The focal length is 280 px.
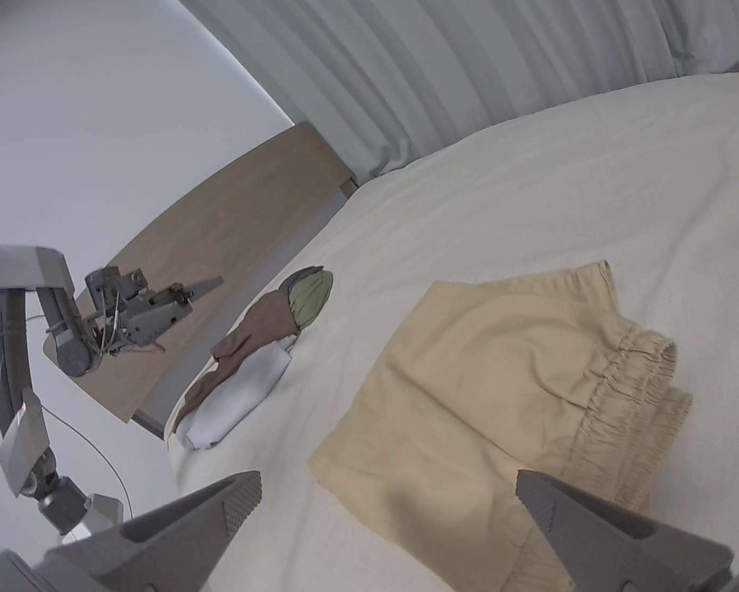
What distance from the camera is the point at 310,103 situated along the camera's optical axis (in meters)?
1.221

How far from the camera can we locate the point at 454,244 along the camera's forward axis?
0.425m

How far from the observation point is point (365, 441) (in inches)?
8.33

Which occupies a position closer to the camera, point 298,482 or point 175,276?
point 298,482

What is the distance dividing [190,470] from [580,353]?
0.634 m

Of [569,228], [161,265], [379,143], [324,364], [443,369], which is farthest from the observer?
[379,143]

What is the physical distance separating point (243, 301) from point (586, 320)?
1.093 metres

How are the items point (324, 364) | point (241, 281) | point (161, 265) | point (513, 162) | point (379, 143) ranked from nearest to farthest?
point (324, 364)
point (513, 162)
point (161, 265)
point (241, 281)
point (379, 143)

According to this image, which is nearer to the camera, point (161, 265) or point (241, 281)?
point (161, 265)

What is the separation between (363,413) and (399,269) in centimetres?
28.6

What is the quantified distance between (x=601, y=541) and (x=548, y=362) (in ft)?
0.491

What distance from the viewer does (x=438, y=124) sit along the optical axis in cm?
110.2

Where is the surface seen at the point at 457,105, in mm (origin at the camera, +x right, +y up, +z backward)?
(338, 777, -995)

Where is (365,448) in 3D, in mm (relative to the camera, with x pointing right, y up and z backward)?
(-4, -124, -207)

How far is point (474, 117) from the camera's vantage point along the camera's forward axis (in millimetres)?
1004

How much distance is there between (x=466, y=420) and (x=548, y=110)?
1.105 meters

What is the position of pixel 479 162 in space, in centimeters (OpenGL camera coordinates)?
(28.5, 36.3, -68.5)

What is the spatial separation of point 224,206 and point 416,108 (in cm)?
89.2

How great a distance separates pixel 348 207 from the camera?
4.035 feet

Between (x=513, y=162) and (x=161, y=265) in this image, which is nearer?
(x=513, y=162)

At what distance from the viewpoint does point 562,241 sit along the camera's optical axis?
0.915ft

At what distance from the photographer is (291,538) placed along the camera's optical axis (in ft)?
0.657

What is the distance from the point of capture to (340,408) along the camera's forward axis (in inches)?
12.13
